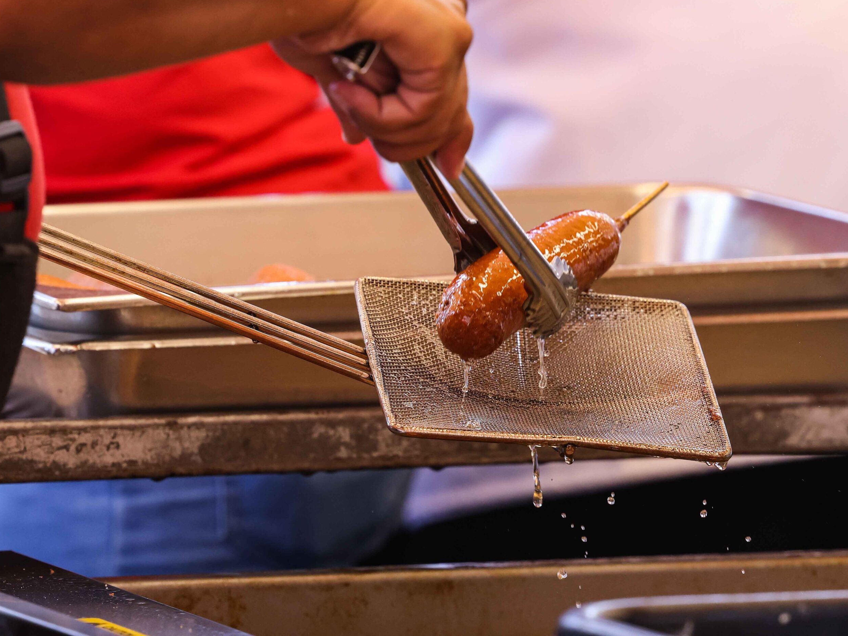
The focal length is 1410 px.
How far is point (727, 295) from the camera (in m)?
1.246
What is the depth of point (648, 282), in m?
1.238
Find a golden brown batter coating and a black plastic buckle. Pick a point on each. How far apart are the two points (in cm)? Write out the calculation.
Golden brown batter coating: pixel (505, 289), depth ≈ 102.6 cm
Black plastic buckle: pixel (10, 160), depth ≈ 80.5 cm
Difference across the image ≈ 30.7 cm
Depth difference = 102.6 - 80.5 = 22.1 cm
Distance = √(difference across the image² + depth difference²) = √(30.7² + 22.1²) = 37.8 cm
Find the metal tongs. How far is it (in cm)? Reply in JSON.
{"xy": [488, 222], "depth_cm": 92.1}
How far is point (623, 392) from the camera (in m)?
1.115
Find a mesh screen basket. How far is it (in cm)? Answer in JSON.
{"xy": [580, 393], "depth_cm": 111.5}
